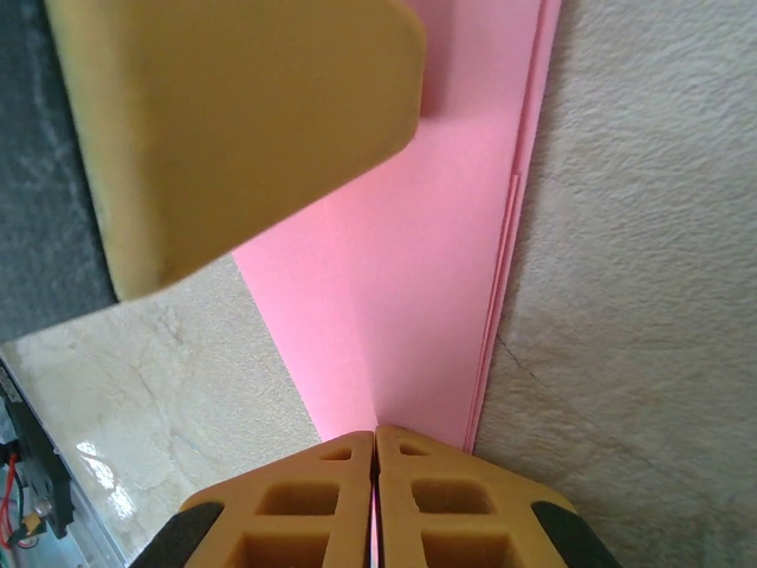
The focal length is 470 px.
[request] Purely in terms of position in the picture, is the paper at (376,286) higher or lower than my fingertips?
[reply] higher
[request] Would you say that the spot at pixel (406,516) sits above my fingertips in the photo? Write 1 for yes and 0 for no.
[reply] 0
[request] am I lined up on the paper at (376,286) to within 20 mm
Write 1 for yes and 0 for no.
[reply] 0
